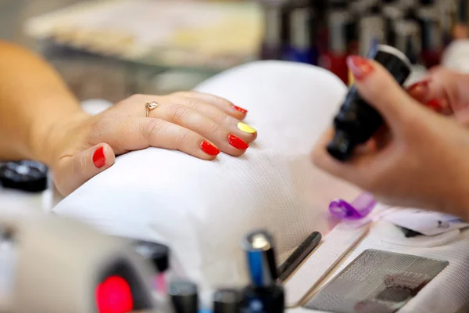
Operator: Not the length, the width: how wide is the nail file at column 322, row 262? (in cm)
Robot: 2.0 cm
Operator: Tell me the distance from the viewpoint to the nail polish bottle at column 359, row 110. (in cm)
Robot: 79.4 cm
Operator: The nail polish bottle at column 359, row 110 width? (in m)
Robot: 0.029 m
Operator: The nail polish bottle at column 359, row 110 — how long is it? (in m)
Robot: 0.089 m
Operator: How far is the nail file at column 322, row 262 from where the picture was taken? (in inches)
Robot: 34.9 in
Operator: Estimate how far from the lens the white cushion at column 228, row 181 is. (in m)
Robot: 0.865 m
